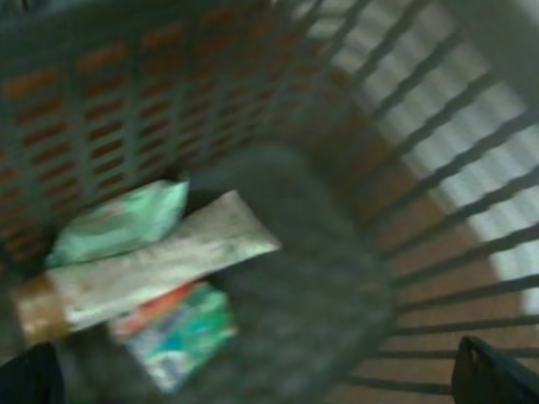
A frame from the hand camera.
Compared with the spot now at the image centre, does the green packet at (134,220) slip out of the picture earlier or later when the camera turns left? later
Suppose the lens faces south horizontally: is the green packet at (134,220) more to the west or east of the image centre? east
